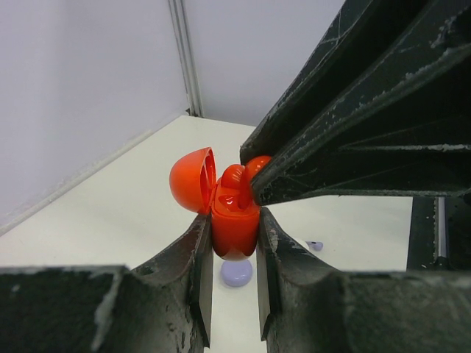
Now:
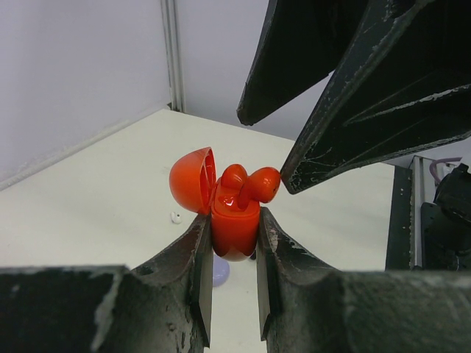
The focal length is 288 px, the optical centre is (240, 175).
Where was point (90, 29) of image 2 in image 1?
[108, 50]
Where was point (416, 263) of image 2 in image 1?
[439, 254]
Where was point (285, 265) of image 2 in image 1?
on the gripper
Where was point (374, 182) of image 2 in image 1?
hidden
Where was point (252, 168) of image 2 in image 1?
hidden
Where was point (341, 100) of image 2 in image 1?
moved
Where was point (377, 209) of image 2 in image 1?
[399, 200]
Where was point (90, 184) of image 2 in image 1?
[120, 196]
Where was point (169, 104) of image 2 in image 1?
[187, 110]
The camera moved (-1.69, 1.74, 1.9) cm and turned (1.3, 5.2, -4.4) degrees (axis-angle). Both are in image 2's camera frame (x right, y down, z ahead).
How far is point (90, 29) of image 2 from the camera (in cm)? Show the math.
Match in image 1: (108, 50)
Lens distortion: small
Without the rotation = (108, 50) rotated by (-1.3, -5.2, 4.4) degrees = (87, 41)
Parallax in y = 41 - 29 = 12 px
Pixels from centre = 41 - 175 = -134 px
Depth = (focal length × move down - pixels from centre × move ahead) / parallax = (288 × 1.74 - (-134) × 1.9) / 12 = (501.12 - (-254.6)) / 12 = 755.72 / 12 = 63.0 cm
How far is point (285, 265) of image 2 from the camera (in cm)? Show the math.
Match in image 1: it moves with the camera, so can't triangulate
Estimated depth ≈ 7.8 cm
